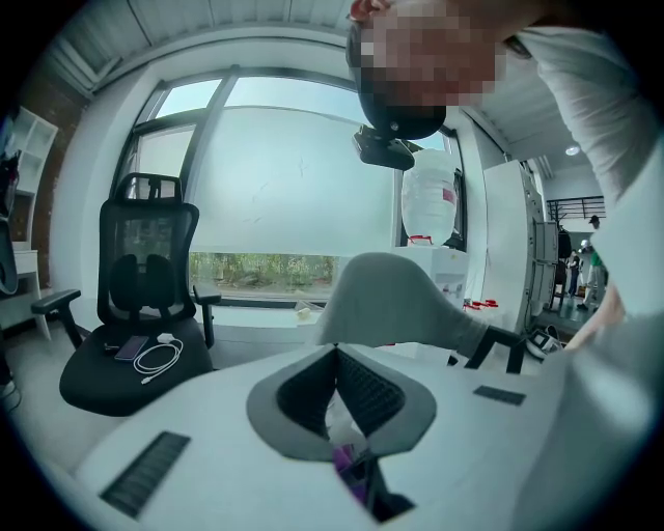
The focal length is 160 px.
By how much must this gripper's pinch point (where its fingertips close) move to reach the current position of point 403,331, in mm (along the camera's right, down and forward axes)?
(200, 135, 295)

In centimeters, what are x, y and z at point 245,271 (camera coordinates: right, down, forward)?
(-63.3, 4.0, 107.8)

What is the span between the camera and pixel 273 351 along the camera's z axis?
0.880 meters

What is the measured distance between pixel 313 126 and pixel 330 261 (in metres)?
1.165

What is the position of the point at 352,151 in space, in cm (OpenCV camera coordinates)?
(18.3, -96.4, 114.1)

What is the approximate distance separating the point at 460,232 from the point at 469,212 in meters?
0.261

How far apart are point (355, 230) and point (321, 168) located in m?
0.563

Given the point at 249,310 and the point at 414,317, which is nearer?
the point at 414,317

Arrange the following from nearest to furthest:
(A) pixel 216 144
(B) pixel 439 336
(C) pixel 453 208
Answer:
(B) pixel 439 336
(C) pixel 453 208
(A) pixel 216 144

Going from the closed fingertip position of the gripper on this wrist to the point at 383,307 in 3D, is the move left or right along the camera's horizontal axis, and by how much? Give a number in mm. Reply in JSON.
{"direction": "right", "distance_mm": 129}

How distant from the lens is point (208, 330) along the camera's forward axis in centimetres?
50.6

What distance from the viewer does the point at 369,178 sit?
1.199 metres

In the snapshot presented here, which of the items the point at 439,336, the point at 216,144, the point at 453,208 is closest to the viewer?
the point at 439,336

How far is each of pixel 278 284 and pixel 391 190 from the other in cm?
124.6

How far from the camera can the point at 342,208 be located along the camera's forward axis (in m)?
1.173

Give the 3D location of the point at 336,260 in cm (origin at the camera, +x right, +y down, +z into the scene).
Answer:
(4.9, -4.0, 123.0)

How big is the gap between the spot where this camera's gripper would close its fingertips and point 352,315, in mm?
266

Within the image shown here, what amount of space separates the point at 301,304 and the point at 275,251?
1.392ft

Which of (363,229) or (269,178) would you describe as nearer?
(269,178)

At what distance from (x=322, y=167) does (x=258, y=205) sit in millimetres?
568

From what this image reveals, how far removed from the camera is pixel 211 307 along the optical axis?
1.690 ft

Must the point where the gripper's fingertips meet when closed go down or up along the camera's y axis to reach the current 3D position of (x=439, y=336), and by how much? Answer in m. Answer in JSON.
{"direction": "down", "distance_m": 0.157}

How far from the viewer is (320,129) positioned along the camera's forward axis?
1060mm

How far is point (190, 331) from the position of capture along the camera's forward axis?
0.491m

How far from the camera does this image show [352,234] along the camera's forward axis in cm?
121.1

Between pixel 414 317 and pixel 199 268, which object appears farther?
pixel 199 268

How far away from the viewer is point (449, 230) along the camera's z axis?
62.7 cm
